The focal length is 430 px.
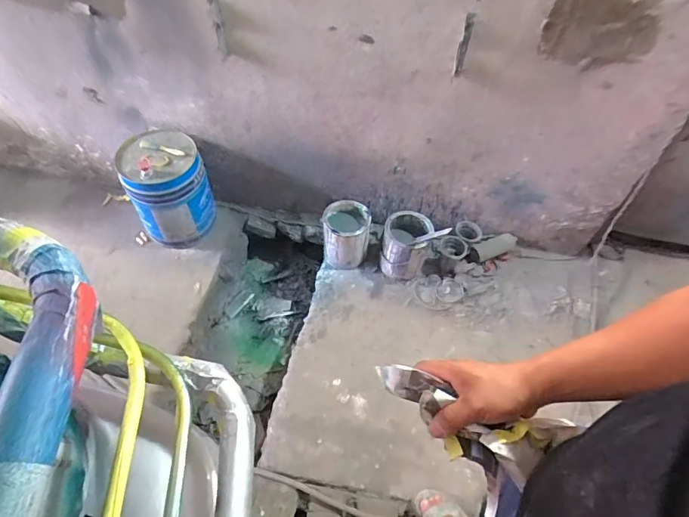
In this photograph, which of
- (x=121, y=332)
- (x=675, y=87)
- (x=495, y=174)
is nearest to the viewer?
(x=121, y=332)

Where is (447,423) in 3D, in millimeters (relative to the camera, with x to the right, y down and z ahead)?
(105, 169, 439)

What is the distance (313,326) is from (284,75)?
84.3 cm

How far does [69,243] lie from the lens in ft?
5.256

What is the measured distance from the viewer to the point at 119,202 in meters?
1.850

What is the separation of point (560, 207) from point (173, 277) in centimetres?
151.6

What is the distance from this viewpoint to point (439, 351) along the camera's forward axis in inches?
59.71

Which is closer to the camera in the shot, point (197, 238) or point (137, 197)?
point (137, 197)

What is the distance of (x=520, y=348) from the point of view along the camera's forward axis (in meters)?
1.509

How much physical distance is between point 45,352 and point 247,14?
4.034 ft

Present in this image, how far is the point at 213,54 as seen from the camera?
4.362 ft

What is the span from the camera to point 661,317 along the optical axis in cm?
38.6

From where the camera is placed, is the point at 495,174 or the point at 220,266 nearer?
the point at 495,174

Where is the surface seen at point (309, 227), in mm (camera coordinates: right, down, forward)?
(-156, -139, 1905)

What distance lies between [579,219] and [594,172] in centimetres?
23.5

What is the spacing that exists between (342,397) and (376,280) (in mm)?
492

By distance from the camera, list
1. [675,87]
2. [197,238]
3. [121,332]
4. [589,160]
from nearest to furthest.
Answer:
[121,332] → [675,87] → [589,160] → [197,238]

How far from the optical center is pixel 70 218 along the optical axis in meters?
1.662

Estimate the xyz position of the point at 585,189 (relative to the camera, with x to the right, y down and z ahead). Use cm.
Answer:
(85.0, -24.3, 151.3)

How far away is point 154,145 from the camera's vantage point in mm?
1527

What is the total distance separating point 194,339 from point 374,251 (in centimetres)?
81.3

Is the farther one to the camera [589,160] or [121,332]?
[589,160]

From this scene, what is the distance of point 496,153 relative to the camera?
148.4cm
